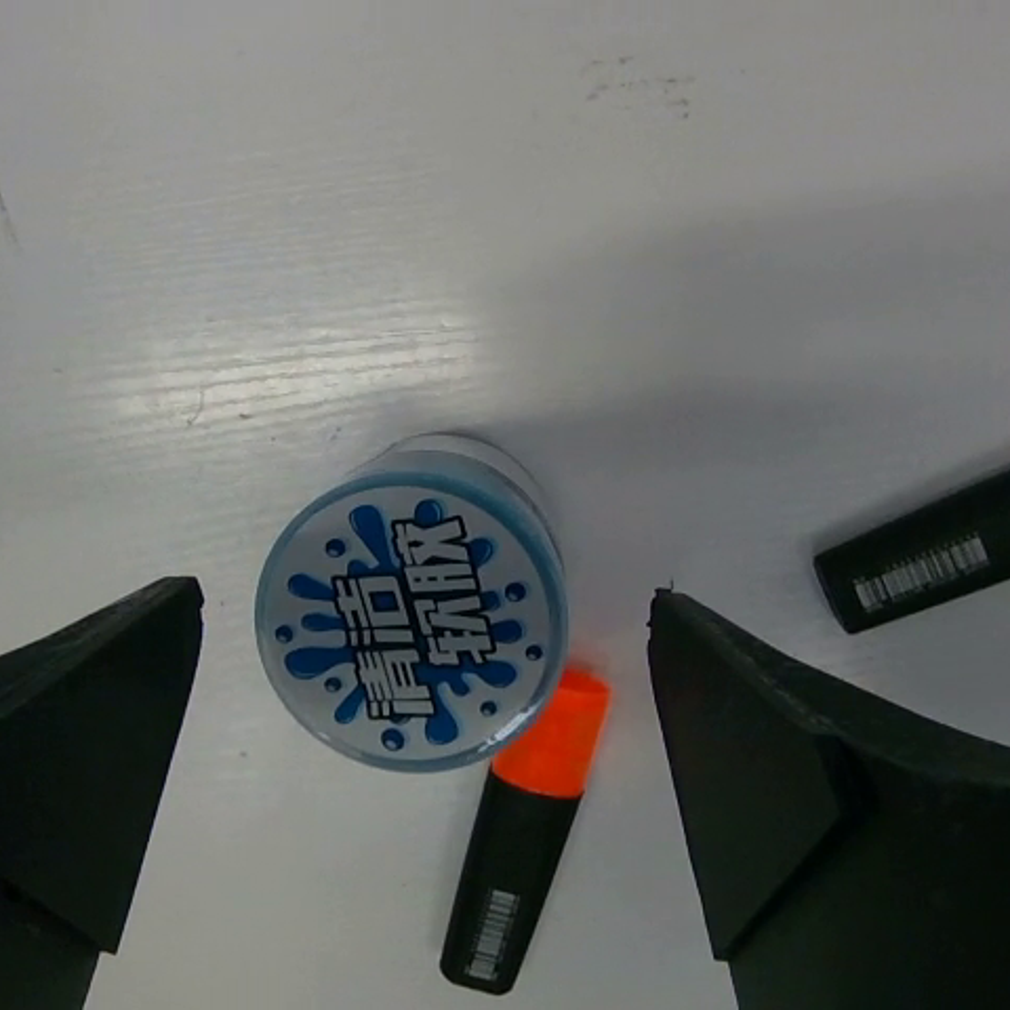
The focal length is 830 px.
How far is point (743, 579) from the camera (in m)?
0.228
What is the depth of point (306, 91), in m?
0.214
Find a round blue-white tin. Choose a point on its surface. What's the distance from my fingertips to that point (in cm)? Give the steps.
Where the fingertips would meet: at (418, 605), depth ≈ 14.9 cm
Round blue-white tin: at (413, 611), depth ≈ 16.5 cm
Ahead = object depth - fingertip depth = 16.5 - 14.9 = 1.6 cm
Right of the fingertips ≈ -0.2 cm
Down from the fingertips ≈ 0.3 cm
Total distance = √(ahead² + right² + down²) = √(1.6² + (-0.2)² + 0.3²) = 1.6 cm
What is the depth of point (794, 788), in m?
0.085
